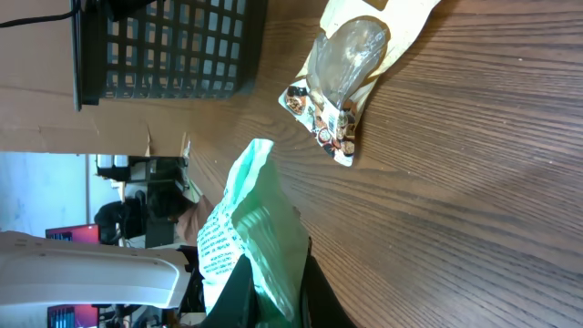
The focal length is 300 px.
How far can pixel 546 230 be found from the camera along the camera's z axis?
0.683 feet

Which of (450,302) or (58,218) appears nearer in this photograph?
(450,302)

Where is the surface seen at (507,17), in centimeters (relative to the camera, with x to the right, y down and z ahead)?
(17.0, -11.2, 22.7)

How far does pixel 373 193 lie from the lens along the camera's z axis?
33.5 cm

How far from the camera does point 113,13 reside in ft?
1.17

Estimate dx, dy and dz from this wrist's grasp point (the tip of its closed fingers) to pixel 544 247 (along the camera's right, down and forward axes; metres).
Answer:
(0.183, 0.026, 0.114)

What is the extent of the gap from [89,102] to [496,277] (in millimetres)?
533

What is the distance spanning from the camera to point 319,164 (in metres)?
0.41

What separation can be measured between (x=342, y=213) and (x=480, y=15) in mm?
246

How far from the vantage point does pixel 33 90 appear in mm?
683

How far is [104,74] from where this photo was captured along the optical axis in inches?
16.11

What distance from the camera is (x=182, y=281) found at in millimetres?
379

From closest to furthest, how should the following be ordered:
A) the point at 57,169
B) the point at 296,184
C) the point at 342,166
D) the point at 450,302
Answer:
the point at 450,302, the point at 342,166, the point at 296,184, the point at 57,169

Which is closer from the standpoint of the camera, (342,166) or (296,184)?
(342,166)

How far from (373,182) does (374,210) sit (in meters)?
0.03

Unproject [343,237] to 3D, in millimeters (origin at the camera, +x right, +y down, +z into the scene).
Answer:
(69, 94, 372)

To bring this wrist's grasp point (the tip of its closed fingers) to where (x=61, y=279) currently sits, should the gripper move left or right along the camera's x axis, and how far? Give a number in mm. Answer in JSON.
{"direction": "left", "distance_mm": 240}

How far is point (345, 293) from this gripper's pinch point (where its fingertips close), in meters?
0.31

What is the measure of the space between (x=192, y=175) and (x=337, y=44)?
0.68m

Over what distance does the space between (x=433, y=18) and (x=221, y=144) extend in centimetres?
52.3

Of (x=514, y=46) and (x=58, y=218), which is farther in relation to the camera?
(x=58, y=218)

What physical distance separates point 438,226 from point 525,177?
3.22 inches

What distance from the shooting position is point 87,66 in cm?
39.1

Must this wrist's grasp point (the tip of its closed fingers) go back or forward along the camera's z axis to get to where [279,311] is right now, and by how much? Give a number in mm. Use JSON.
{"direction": "back", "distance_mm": 19}

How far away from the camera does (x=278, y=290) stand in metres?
0.08

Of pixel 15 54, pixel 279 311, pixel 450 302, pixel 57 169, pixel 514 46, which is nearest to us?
pixel 279 311

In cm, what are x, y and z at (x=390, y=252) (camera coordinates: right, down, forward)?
(10.9, 9.7, 31.6)
